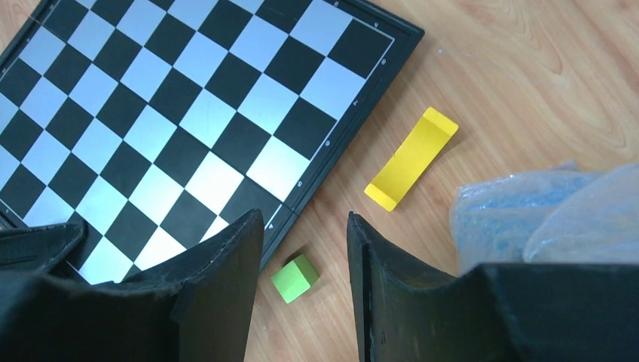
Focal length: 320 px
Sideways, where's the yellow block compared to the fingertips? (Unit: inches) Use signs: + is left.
-3.0
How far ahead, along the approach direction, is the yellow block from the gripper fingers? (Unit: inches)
3.2
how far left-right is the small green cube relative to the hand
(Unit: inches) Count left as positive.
0.4
